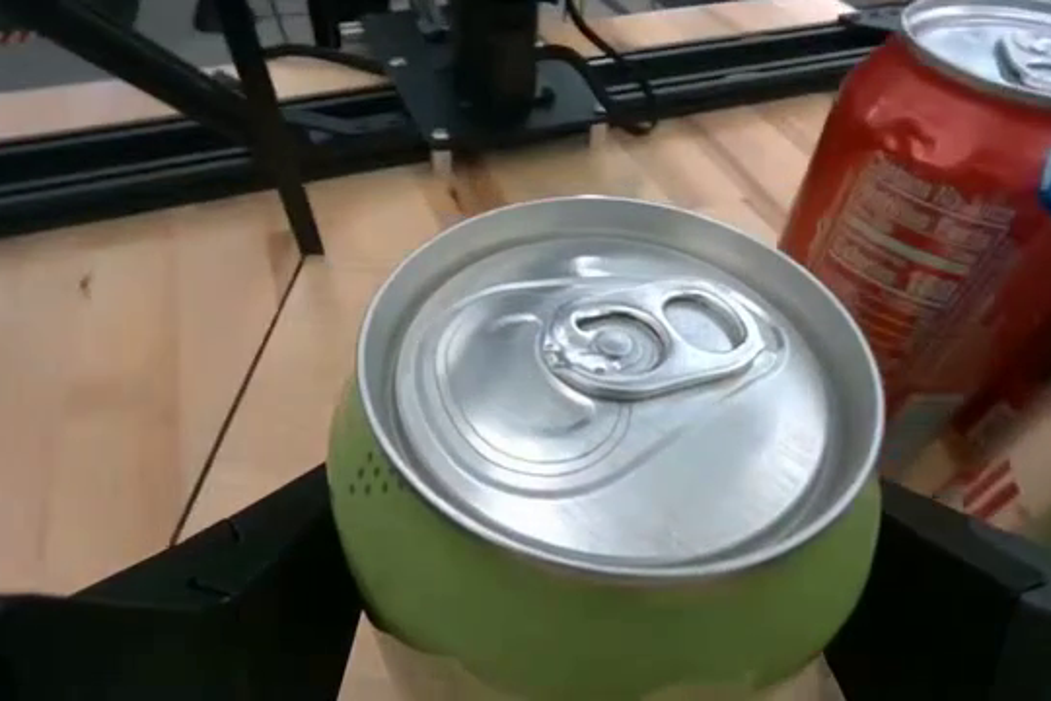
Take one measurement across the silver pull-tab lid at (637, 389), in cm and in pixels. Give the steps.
True size: about 5.8 cm
Edge pixels: (361, 350), (881, 425)
Size in pixels = sqrt((881 - 361)^2 + (425 - 350)^2) = 525 px
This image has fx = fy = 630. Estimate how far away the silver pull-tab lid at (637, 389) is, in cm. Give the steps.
Depth = focal length * true size / size in pixels = 630 * 5.8 / 525 = 7.0 cm
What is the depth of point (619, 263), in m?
0.08
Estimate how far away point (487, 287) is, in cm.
8.0
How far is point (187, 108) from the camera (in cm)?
31.8
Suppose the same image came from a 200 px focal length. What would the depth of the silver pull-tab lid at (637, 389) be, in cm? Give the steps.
Depth = focal length * true size / size in pixels = 200 * 5.8 / 525 = 2.2 cm
